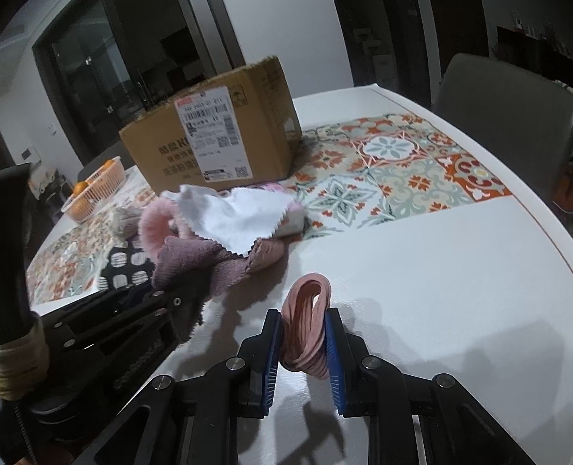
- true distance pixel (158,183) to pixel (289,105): 234 mm
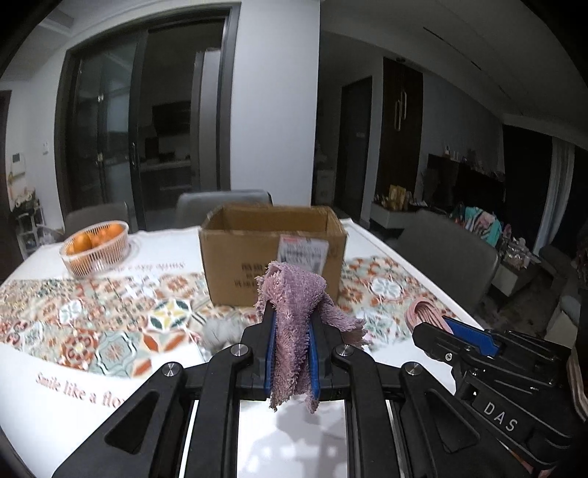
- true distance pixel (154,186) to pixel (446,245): 3631 mm
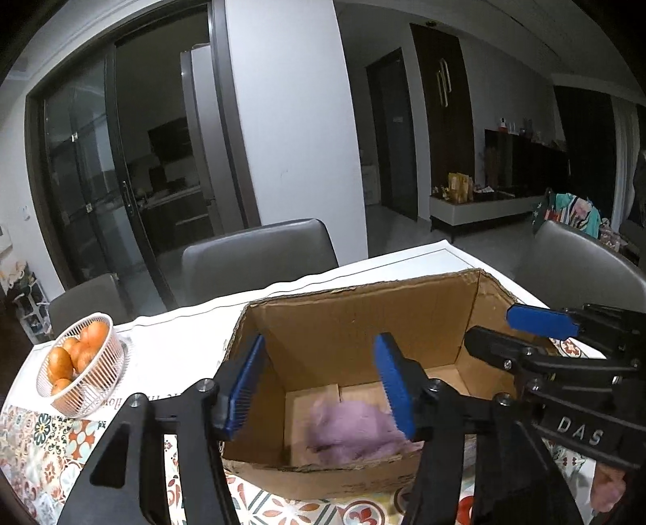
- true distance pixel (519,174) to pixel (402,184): 1656 mm
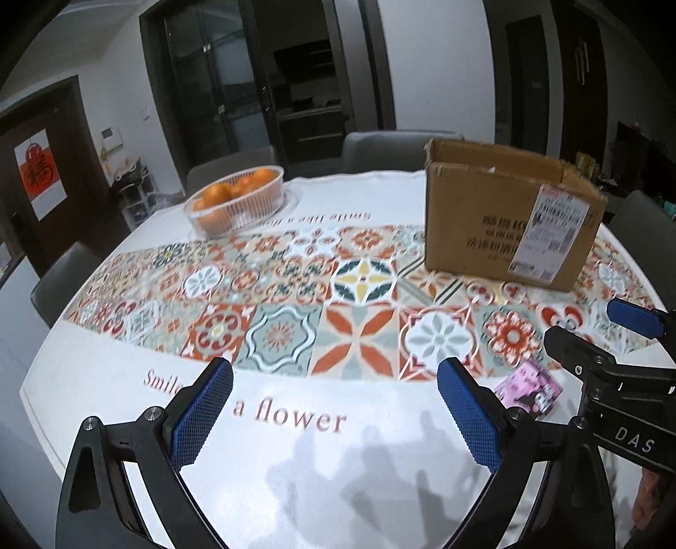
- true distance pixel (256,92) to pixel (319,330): 1670 mm
